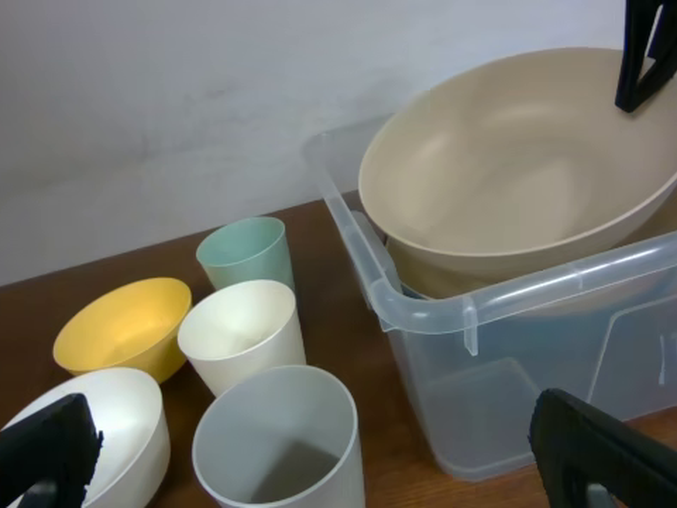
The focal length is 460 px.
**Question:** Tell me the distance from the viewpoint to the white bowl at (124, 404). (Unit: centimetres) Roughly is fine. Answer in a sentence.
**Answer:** The white bowl at (124, 404) has a depth from the camera of 33cm.

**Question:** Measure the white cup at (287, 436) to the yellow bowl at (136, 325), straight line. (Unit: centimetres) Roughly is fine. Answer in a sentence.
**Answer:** Between the white cup at (287, 436) and the yellow bowl at (136, 325), the distance is 25cm.

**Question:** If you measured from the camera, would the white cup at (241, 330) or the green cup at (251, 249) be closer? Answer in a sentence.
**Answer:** In this photo, of the white cup at (241, 330) and the green cup at (251, 249), the one closer to the camera is the white cup.

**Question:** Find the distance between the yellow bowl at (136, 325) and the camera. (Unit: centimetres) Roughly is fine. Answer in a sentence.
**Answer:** Measured from the camera, the yellow bowl at (136, 325) is 44cm away.

